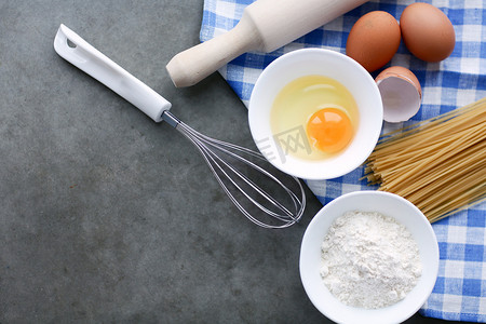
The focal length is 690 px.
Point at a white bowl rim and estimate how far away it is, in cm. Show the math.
Position in the image: (318, 164)
Opposite edges: (293, 51), (342, 175)
Size in pixels = sqrt((342 - 293)**2 + (175 - 51)**2) = 133 px
True size ~ 11.9 cm
Distance from the camera = focal length * true size / size in pixels = 690 * 11.9 / 133 = 61.7 cm
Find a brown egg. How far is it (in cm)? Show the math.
Position in the image: (374, 40)
Opposite edges: (361, 64), (388, 13)
Size in pixels = sqrt((388 - 361)**2 + (64 - 13)**2) = 58 px
True size ~ 5.2 cm
Distance from the camera = focal length * true size / size in pixels = 690 * 5.2 / 58 = 61.9 cm
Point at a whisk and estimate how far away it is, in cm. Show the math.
Position in the image: (214, 152)
Opposite edges: (56, 34), (300, 217)
Size in pixels = sqrt((300 - 56)**2 + (217 - 34)**2) = 305 px
True size ~ 30.3 cm
Distance from the camera = focal length * true size / size in pixels = 690 * 30.3 / 305 = 68.5 cm
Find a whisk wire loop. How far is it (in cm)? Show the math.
Position in the image: (240, 177)
Opposite edges: (164, 112), (298, 220)
Size in pixels = sqrt((298 - 164)**2 + (220 - 112)**2) = 172 px
True size ~ 17.2 cm
Distance from the camera = focal length * true size / size in pixels = 690 * 17.2 / 172 = 69.0 cm
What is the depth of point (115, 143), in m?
0.70
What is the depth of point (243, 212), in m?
0.69
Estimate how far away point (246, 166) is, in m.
0.69
